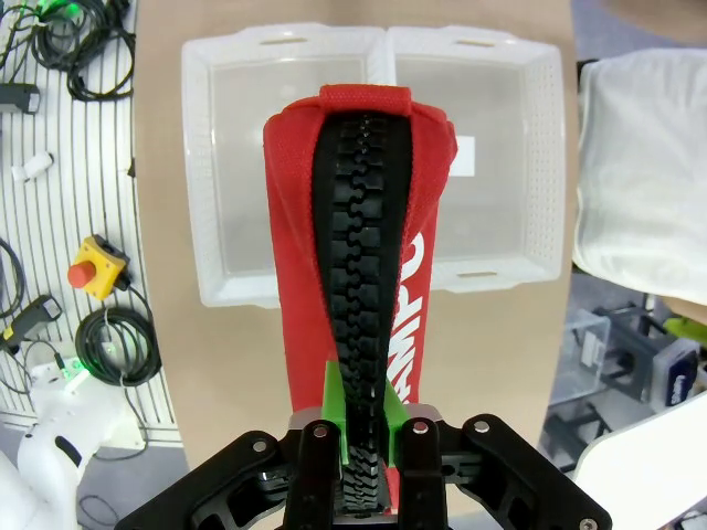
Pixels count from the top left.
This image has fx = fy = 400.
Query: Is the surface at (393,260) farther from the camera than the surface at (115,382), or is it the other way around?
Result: the surface at (115,382)
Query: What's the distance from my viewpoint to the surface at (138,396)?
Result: about 650 millimetres
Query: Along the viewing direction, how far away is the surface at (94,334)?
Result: about 591 millimetres
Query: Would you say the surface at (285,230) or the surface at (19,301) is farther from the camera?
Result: the surface at (19,301)
